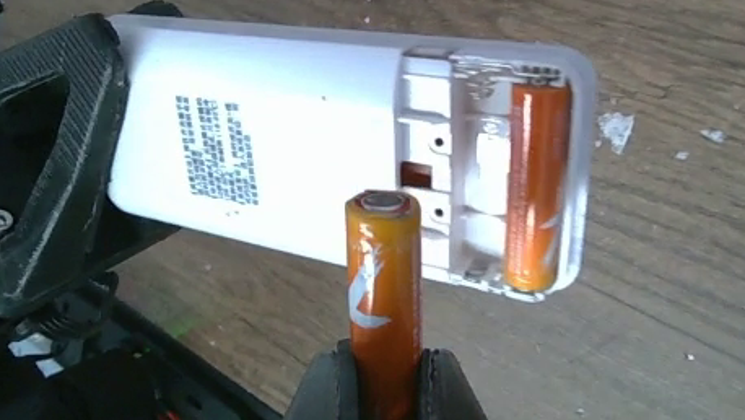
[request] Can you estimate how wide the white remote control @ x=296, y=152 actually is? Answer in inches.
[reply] Approx. 2.1 in.
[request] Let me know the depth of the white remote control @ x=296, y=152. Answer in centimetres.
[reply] Approx. 13.9 cm.
